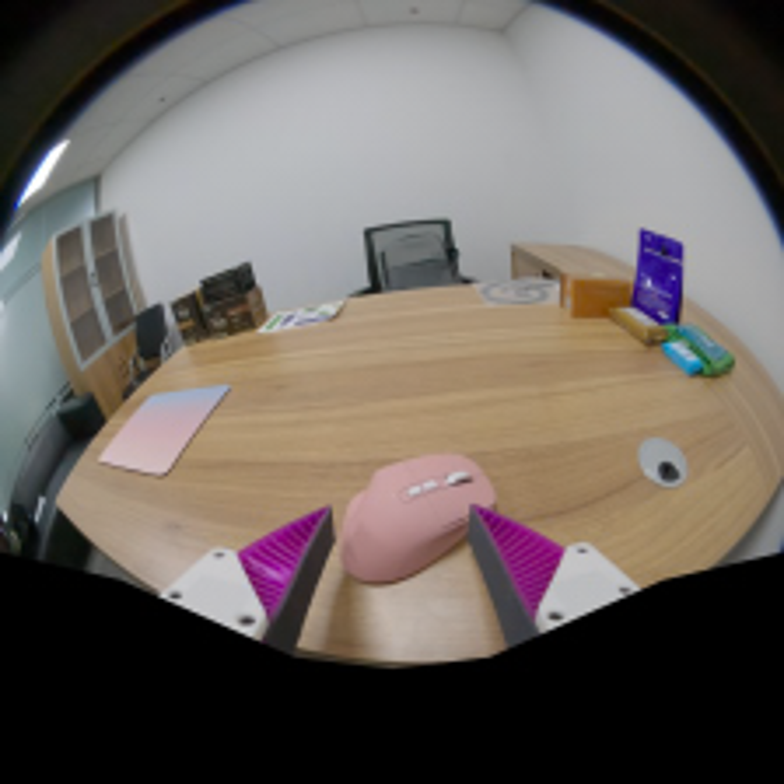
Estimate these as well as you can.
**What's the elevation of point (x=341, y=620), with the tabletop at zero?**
0.0 cm

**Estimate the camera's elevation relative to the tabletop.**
20.5 cm

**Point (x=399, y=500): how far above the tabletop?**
4.0 cm

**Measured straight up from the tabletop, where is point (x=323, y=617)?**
0.0 cm

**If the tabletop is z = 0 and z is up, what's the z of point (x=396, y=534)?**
3.1 cm

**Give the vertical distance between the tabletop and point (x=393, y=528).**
3.3 cm

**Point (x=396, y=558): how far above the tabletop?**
1.9 cm

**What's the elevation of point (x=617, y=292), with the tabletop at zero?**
5.0 cm

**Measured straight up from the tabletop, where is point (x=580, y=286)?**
5.9 cm

